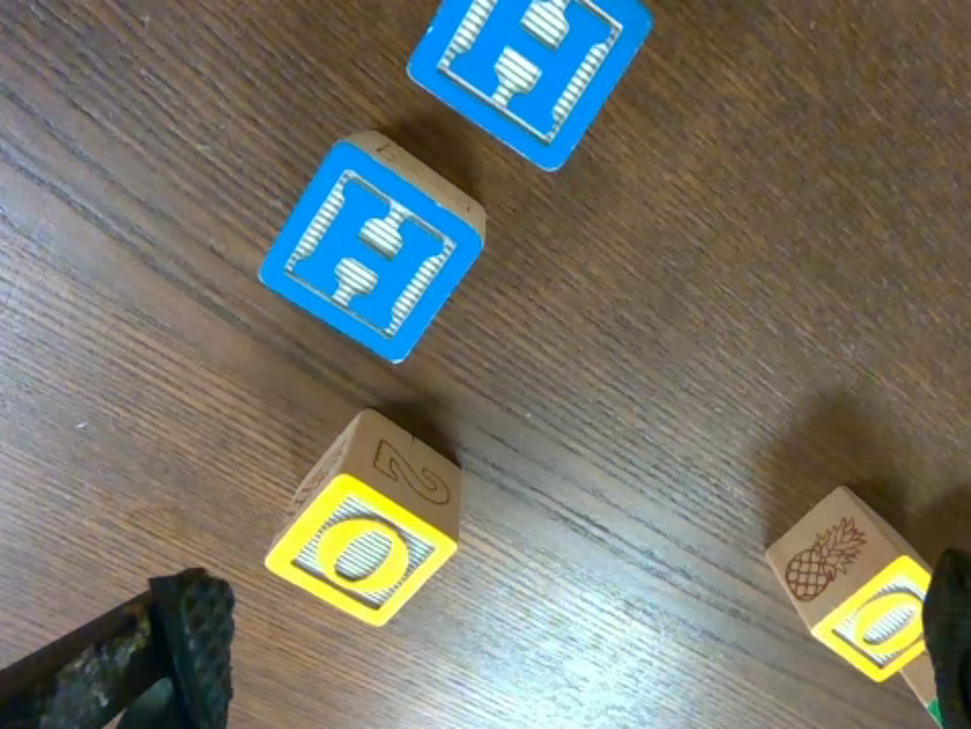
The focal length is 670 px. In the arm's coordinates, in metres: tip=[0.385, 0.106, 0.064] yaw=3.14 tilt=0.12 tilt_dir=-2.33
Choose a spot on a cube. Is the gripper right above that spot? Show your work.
Cube: at (364, 544)
Spot straight below the gripper: (528, 400)
Error right in the image ≈ -0.037 m
Error up in the image ≈ -0.019 m
Image right, in the arm's axes = (cos(yaw), sin(yaw)) = (cos(3.14), sin(3.14)) = (-1.000, 0.002)
Image up, in the arm's axes = (-sin(yaw), cos(yaw)) = (-0.002, -1.000)
Move = error right × image right + error up × image up = -0.037 × (-1.000, 0.002) + (-0.019) × (-0.002, -1.000) = (0.037, 0.019) m
New position = tip + move = (0.385, 0.106) + (0.037, 0.019) = (0.422, 0.125) m
Distance to move = √(0.037² + 0.019²) = 0.042 m
Lined up (within 0.02 m)? 0.042 ≥ 0.02, so no
